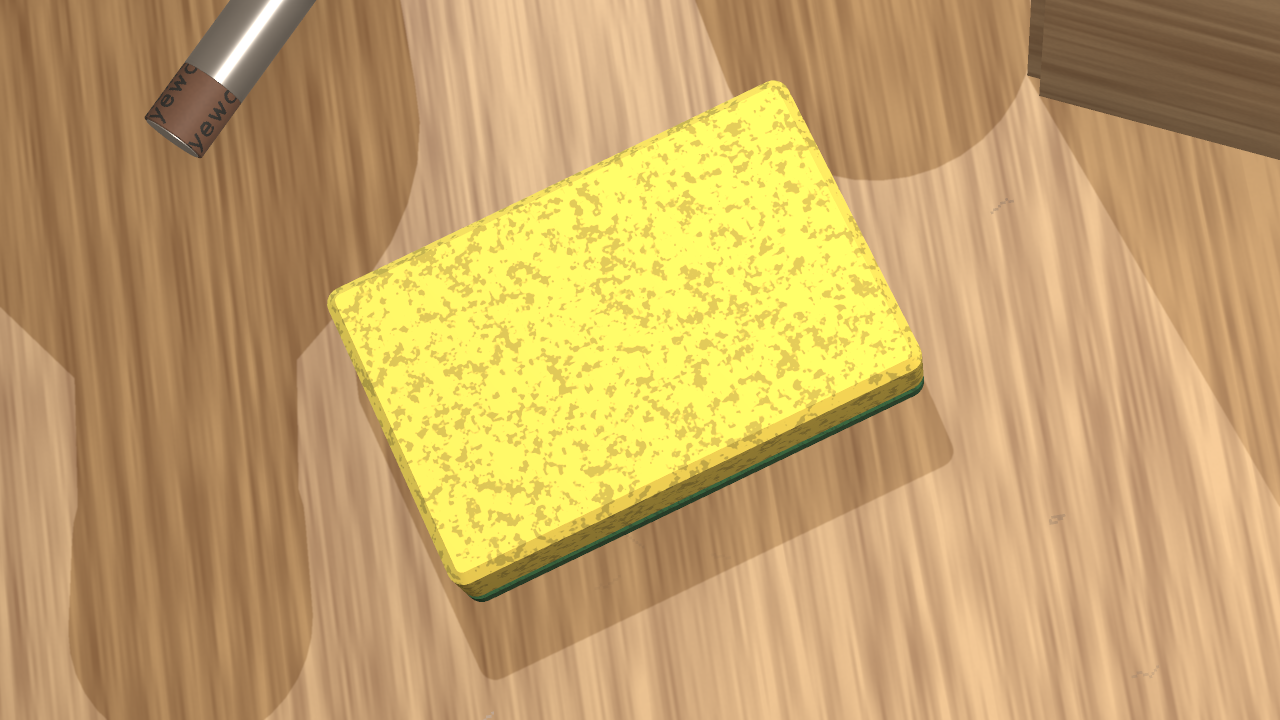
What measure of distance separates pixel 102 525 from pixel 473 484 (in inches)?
3.30

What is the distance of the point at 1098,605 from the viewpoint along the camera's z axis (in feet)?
1.832

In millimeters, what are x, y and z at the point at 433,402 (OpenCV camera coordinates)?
(-40, 8, 557)

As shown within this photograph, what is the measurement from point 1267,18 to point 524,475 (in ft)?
0.531

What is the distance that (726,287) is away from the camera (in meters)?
0.556

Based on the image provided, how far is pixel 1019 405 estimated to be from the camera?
569 millimetres

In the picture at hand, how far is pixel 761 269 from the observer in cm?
55.6

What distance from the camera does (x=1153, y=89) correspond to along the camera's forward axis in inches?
21.99

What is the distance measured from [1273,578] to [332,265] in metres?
0.198

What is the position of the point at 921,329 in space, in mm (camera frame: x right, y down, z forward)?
(56, -6, 575)

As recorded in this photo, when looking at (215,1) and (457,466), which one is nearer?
(457,466)

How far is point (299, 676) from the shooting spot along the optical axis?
0.573 m

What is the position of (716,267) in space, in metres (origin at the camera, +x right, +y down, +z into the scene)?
(0.015, -0.018, 0.557)

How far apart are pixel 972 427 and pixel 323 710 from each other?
140 millimetres

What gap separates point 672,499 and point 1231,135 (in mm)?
132

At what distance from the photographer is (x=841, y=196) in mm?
559

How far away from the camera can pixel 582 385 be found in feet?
1.820

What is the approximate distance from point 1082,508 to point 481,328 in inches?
4.81

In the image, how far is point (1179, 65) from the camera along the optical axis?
541 mm

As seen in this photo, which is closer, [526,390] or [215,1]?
[526,390]
